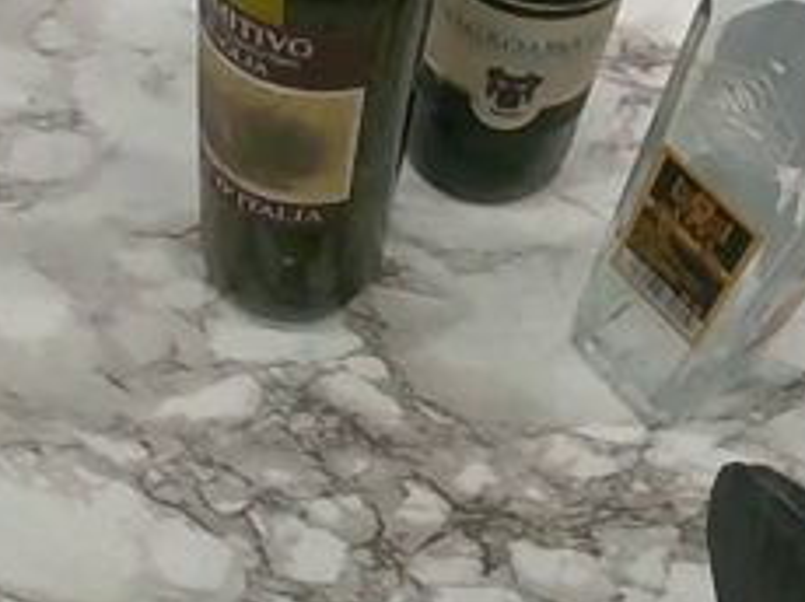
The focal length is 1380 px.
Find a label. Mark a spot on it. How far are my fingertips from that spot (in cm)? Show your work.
Where the fingertips would meet: pixel (302, 495), depth ≈ 14.9 cm
Label: pixel (684, 253), depth ≈ 46.0 cm
Forward = object depth - fingertip depth = 46.0 - 14.9 = 31.1 cm
Right of the fingertips ≈ 11.4 cm
Down from the fingertips ≈ -4.2 cm
Straight-line distance = √(forward² + right² + down²) = √(31.1² + 11.4² + (-4.2)²) = 33.4 cm
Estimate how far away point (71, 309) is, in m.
0.542
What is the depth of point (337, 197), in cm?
47.4
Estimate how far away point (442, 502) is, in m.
0.515
